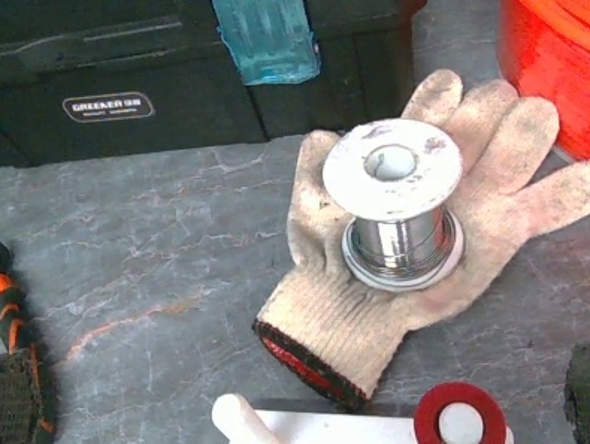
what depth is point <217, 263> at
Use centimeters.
Looking through the camera, point <217, 263> is about 34.3 cm away.

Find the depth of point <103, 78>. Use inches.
Point <103, 78> is at a depth of 13.4 in.

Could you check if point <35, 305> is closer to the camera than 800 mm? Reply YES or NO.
YES

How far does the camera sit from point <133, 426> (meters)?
From the lens, point <133, 426> is about 0.295 m away.

